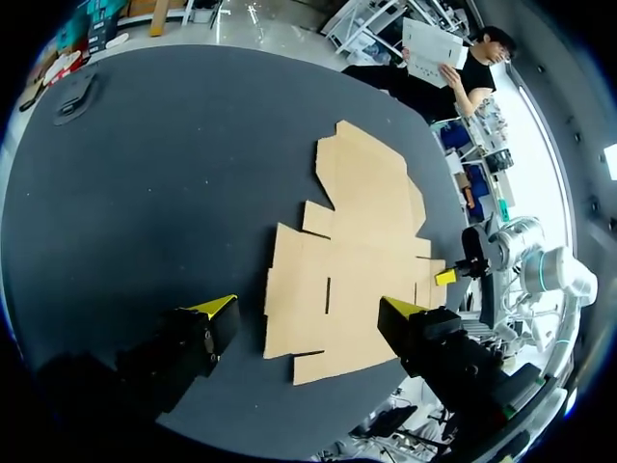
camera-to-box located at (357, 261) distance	264 millimetres
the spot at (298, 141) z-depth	262 millimetres
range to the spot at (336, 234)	256 millimetres
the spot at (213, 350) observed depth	74 millimetres
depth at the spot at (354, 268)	259 millimetres
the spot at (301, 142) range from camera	264 millimetres
